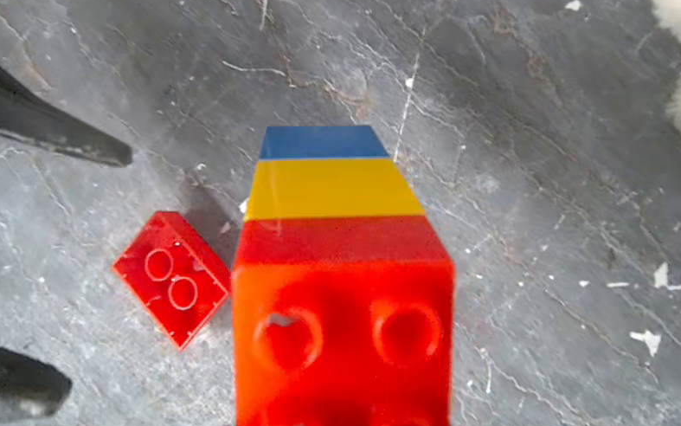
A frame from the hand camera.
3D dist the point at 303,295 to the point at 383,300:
11 mm
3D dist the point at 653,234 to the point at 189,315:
196 mm
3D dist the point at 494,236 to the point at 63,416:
215 mm
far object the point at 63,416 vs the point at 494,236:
the point at 63,416
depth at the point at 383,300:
80 mm
